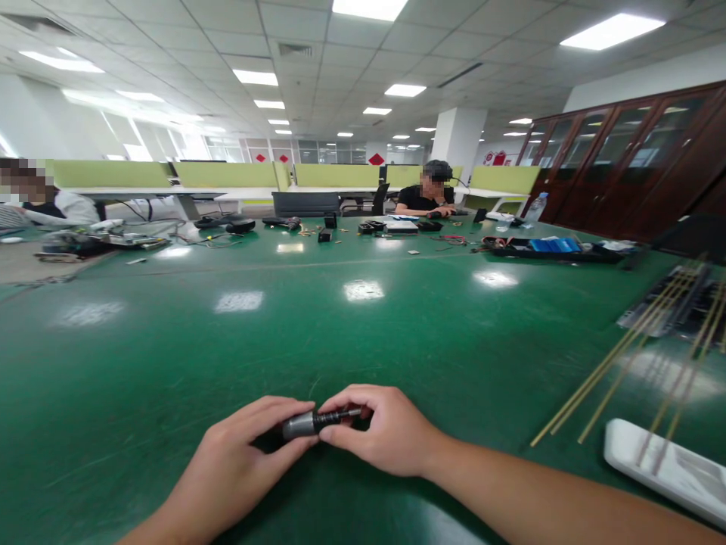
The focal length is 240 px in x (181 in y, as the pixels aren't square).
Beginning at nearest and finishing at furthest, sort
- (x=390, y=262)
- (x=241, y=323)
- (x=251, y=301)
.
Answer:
(x=241, y=323)
(x=251, y=301)
(x=390, y=262)

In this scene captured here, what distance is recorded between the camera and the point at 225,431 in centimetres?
21.1

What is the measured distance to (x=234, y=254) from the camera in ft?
2.815

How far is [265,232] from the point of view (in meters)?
1.140

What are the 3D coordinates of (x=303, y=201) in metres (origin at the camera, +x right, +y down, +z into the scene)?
(-0.414, -0.659, 1.641)

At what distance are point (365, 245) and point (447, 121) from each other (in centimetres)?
623.4

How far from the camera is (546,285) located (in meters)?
0.654

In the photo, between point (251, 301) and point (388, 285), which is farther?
point (388, 285)

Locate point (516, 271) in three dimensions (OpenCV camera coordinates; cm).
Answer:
(48.1, -0.5, 73.6)

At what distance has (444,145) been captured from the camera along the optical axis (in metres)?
5.440

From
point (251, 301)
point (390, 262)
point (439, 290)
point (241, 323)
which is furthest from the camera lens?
point (390, 262)

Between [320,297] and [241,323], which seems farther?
[320,297]

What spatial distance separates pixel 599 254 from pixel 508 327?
0.719 meters

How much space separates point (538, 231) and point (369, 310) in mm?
1295

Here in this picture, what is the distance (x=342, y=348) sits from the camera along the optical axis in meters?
0.412

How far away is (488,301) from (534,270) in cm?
31.6

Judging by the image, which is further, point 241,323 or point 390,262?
point 390,262

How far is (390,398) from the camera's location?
253 millimetres

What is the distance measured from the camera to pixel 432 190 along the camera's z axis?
5.464 feet

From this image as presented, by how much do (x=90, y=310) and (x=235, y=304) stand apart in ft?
1.037

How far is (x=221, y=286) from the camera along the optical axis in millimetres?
612

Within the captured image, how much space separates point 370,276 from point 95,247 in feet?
3.334

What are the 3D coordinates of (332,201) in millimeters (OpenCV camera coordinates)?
(-227, -703, 1750)
